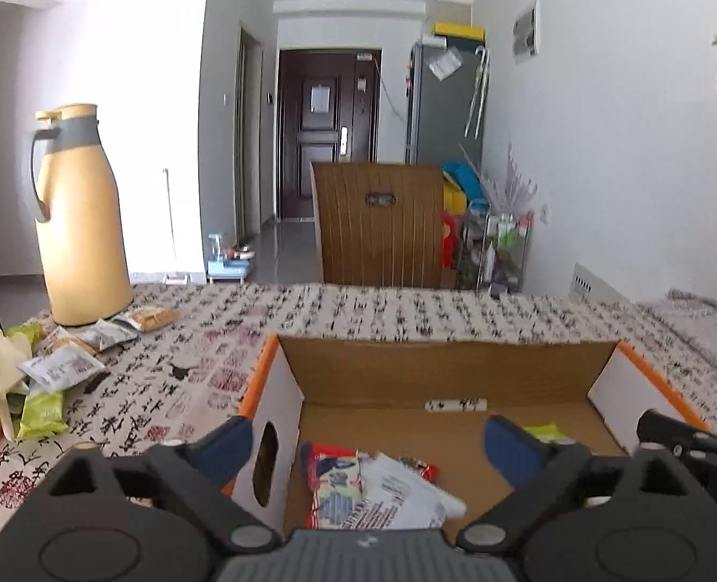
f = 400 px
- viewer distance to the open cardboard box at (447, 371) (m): 0.33
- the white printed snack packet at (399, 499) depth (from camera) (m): 0.21
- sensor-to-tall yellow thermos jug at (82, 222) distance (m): 0.44
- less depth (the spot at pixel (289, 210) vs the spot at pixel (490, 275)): spot at pixel (490, 275)
